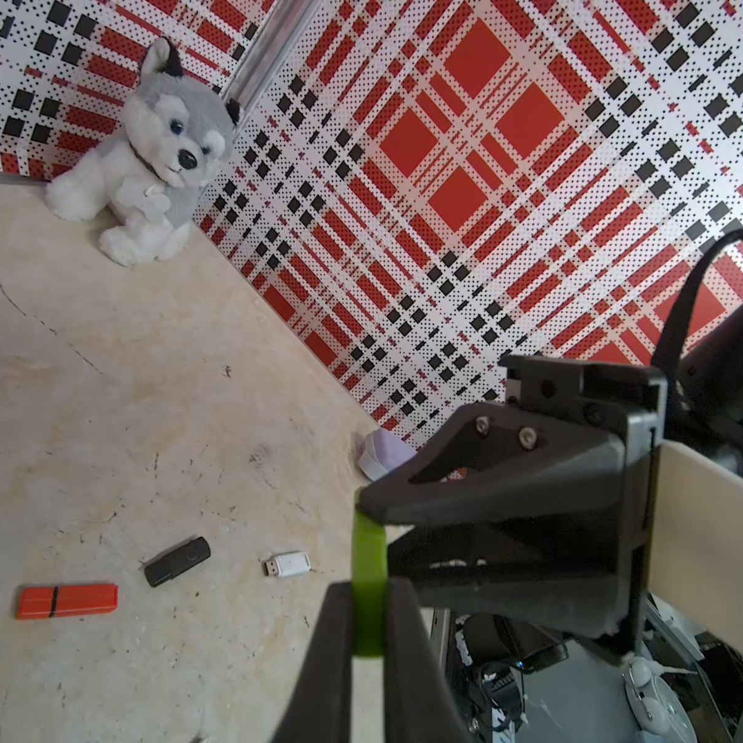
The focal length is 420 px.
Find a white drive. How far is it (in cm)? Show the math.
Pixel: (288, 566)
Edges: (263, 569), (310, 561)
Size in the image = √((310 - 263)² + (569 - 561)²) = 48 px
Actual size ≈ 5.1 cm
Depth = focal length × actual size / size in the image = 420 × 5.1 / 48 = 44.6 cm
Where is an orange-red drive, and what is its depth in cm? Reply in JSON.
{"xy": [67, 600], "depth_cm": 27.9}
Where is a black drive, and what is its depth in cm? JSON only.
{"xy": [178, 561], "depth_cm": 34.6}
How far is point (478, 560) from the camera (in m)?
0.140
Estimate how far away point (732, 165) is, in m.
0.579
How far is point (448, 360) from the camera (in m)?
0.762
